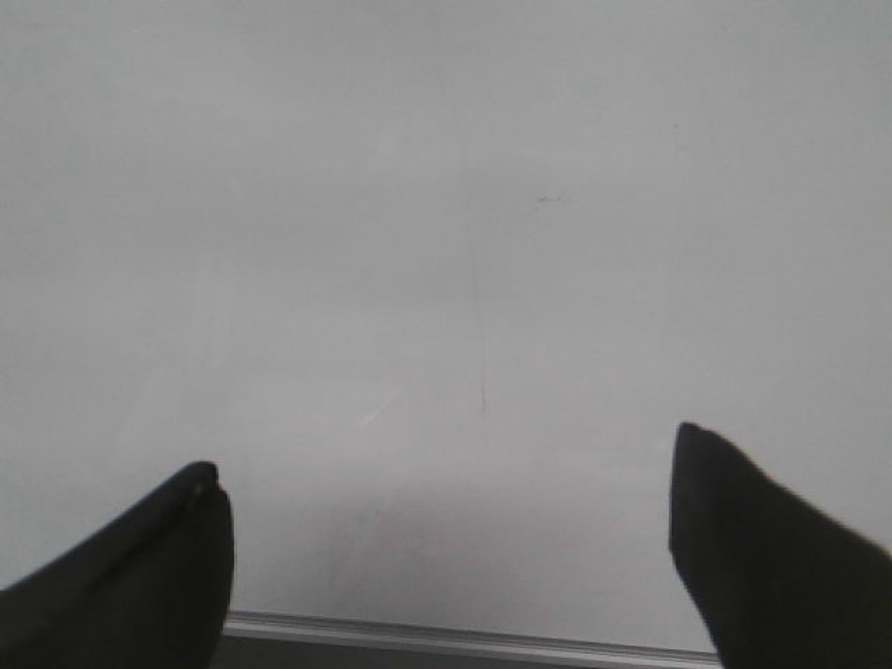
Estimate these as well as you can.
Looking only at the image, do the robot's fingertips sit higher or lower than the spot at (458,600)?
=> higher
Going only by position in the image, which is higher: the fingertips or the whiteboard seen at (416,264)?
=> the whiteboard seen at (416,264)
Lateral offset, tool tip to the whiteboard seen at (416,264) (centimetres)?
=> 1.5cm to the left
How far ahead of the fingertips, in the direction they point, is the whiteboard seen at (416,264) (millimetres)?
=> around 183mm
